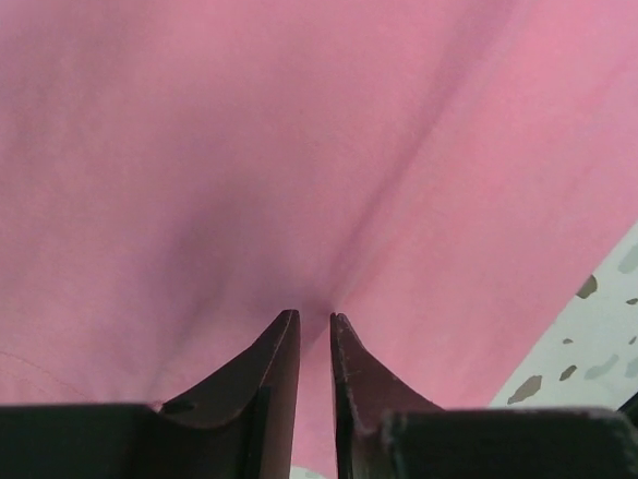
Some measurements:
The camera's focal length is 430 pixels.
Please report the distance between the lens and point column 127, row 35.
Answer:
Roughly 4.6 inches
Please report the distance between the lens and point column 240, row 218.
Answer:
Roughly 5.7 inches
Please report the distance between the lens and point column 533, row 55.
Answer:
Roughly 5.3 inches
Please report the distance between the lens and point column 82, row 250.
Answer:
Roughly 5.5 inches
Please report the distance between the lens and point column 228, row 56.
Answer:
Roughly 4.9 inches
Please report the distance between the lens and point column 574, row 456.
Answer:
Roughly 1.2 inches
